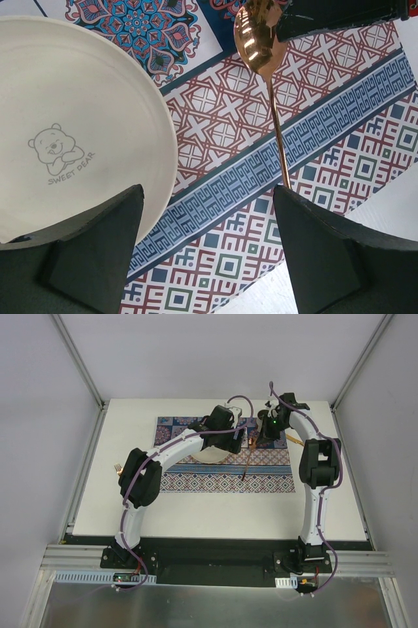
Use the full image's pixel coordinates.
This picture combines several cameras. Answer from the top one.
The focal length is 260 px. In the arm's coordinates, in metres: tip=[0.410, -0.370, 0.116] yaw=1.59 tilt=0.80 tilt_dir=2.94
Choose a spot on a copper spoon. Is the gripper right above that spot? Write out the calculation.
Copper spoon: at (278, 123)
Spot straight below the gripper: (186, 167)
Gap right in the picture ≈ 0.084 m
Gap up in the picture ≈ 0.040 m
Picture right, in the arm's axes = (cos(yaw), sin(yaw)) = (cos(1.59), sin(1.59)) = (-0.019, 1.000)
Picture up, in the arm's axes = (-sin(yaw), cos(yaw)) = (-1.000, -0.019)
Move = gap right * picture right + gap up * picture up = 0.084 * (-0.019, 1.000) + 0.040 * (-1.000, -0.019) = (-0.042, 0.083) m
New position = tip + move = (0.410, -0.370) + (-0.042, 0.083) = (0.368, -0.287) m
Length of the move = sqrt((-0.042)^2 + 0.083^2) = 0.093 m
Lined up (within 0.02 m)? 0.093 >= 0.02, so no
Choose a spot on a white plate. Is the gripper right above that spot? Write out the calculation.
White plate: at (78, 117)
Spot straight below the gripper: (186, 167)
Gap right in the picture ≈ -0.091 m
Gap up in the picture ≈ 0.046 m
Picture right, in the arm's axes = (cos(yaw), sin(yaw)) = (cos(1.59), sin(1.59)) = (-0.019, 1.000)
Picture up, in the arm's axes = (-sin(yaw), cos(yaw)) = (-1.000, -0.019)
Move = gap right * picture right + gap up * picture up = -0.091 * (-0.019, 1.000) + 0.046 * (-1.000, -0.019) = (-0.044, -0.092) m
New position = tip + move = (0.410, -0.370) + (-0.044, -0.092) = (0.366, -0.462) m
Length of the move = sqrt((-0.044)^2 + (-0.092)^2) = 0.102 m
Lined up (within 0.02 m)? 0.102 >= 0.02, so no
